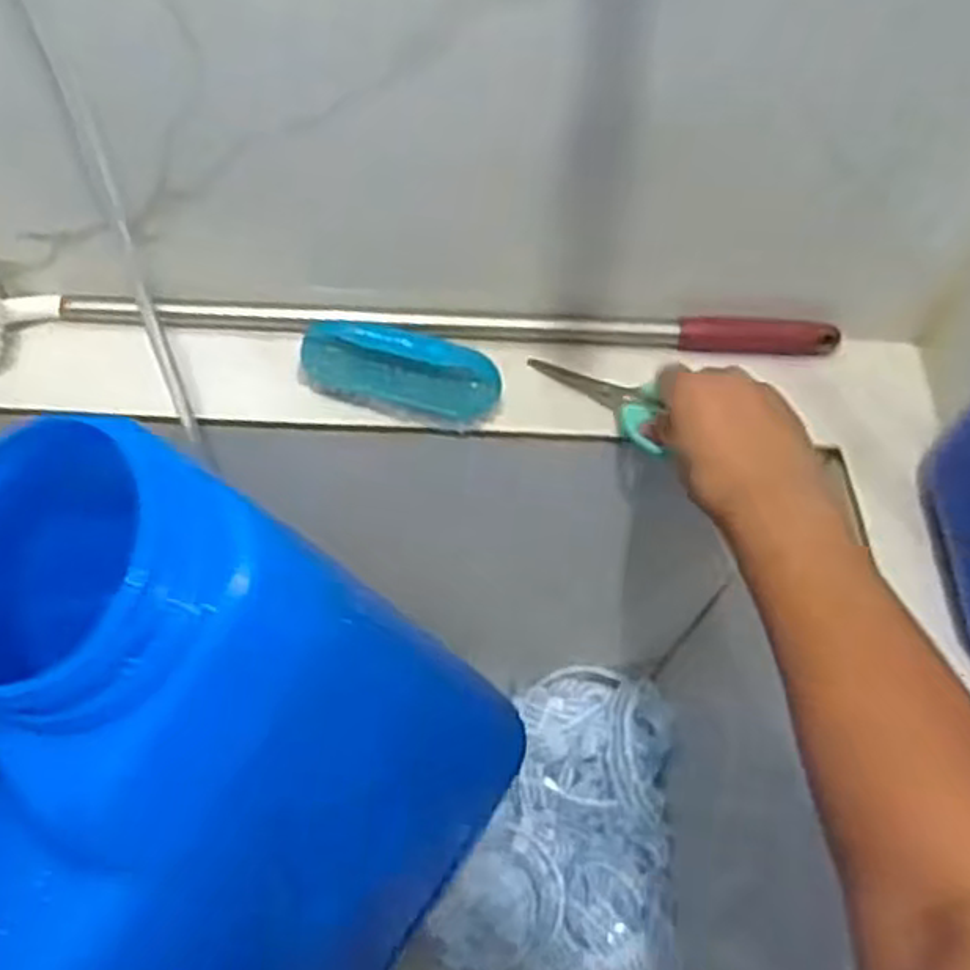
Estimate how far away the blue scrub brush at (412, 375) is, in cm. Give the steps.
Edge pixels: (300, 344), (500, 399)
Real size across the view ≈ 12.5 cm
Size in pixels = √((500 − 300)² + (399 − 344)²) = 207 px
Focal length ≈ 1010 px
Distance from the camera = focal length × real size ÷ size in pixels = 1010 × 12.5 ÷ 207 = 61.0 cm
